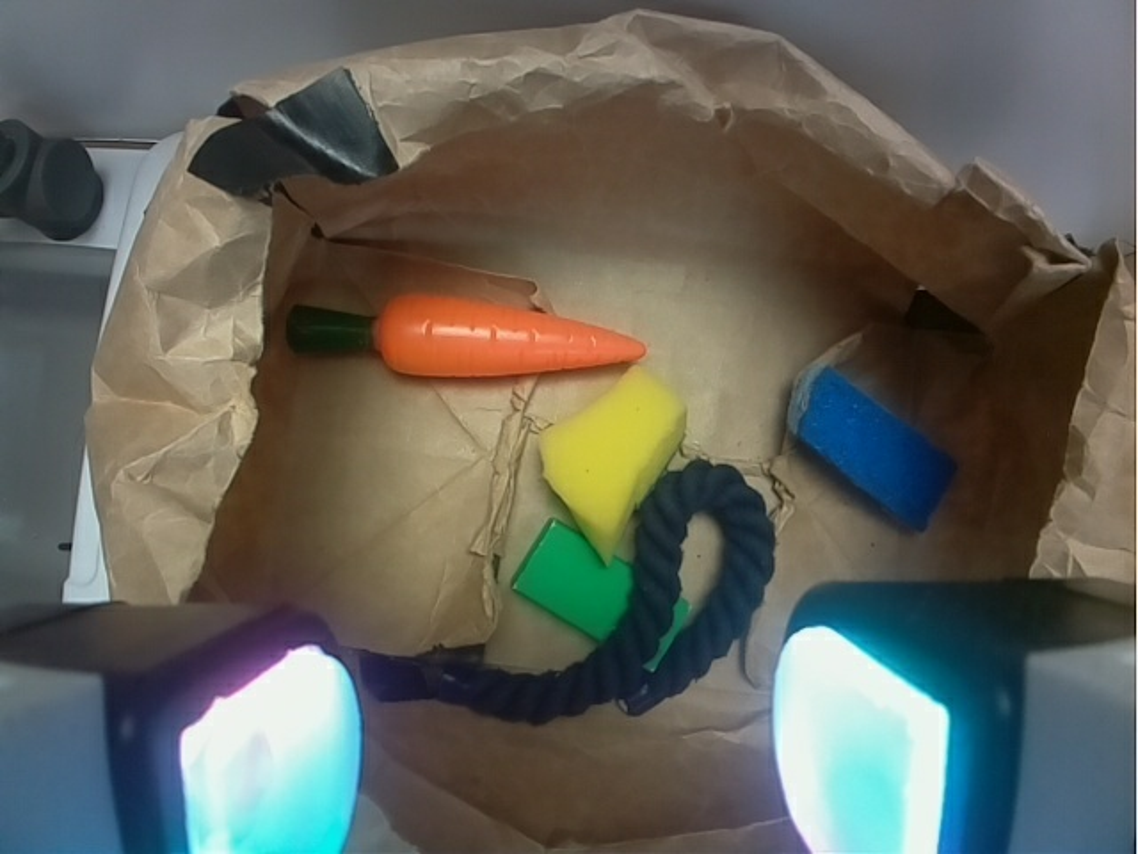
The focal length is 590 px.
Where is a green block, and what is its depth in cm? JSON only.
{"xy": [578, 579], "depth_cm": 21.2}
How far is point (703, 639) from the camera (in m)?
0.22
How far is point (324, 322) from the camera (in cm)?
21.2
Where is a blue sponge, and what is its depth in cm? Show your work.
Pixel: (872, 445)
Edge pixels: (844, 476), (893, 413)
Size in pixels = sqrt((893 - 844)^2 + (476 - 413)^2) = 80 px
True size ≈ 2.9 cm
Distance = focal length * true size / size in pixels = 590 * 2.9 / 80 = 21.4 cm
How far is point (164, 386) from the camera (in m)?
0.12
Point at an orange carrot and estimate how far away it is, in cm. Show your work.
Pixel: (489, 338)
Edge pixels: (286, 324), (644, 354)
Size in pixels = sqrt((644 - 286)^2 + (354 - 324)^2) = 359 px
True size ≈ 13.1 cm
Distance = focal length * true size / size in pixels = 590 * 13.1 / 359 = 21.5 cm
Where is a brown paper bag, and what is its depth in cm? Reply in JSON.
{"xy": [196, 410], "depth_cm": 12.6}
